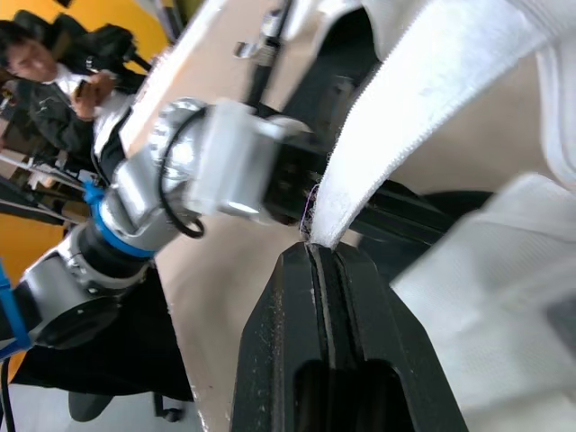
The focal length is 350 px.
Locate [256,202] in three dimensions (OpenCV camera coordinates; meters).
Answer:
(-0.015, -0.007, 0.159)

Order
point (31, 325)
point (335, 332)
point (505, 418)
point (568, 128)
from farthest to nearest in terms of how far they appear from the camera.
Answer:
point (31, 325) > point (505, 418) > point (568, 128) > point (335, 332)

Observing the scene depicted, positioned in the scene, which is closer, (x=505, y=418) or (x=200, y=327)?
(x=505, y=418)

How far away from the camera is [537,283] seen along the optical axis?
0.15m

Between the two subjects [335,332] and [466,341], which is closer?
[335,332]

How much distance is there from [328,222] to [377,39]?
0.737ft

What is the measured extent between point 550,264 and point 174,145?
207mm

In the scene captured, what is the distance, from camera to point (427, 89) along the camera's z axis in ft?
0.22

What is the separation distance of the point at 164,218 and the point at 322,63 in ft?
0.61

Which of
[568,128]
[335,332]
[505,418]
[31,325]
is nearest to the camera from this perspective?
[335,332]

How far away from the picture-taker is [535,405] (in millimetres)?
142

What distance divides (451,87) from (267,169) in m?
0.10

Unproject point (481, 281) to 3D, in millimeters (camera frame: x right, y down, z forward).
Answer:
(92, 30, 165)

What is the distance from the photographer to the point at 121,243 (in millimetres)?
257

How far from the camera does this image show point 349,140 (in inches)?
3.28

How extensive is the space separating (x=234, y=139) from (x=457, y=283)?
4.91 inches

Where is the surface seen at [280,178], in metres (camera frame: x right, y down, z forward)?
(-0.004, -0.019, 0.168)

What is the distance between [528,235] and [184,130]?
19.1cm

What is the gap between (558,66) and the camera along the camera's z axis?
0.10 metres

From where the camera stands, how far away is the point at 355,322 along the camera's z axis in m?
0.06

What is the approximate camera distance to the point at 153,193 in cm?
23.7

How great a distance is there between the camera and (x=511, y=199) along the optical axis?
0.17 m

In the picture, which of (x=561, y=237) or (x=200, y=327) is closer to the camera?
(x=561, y=237)
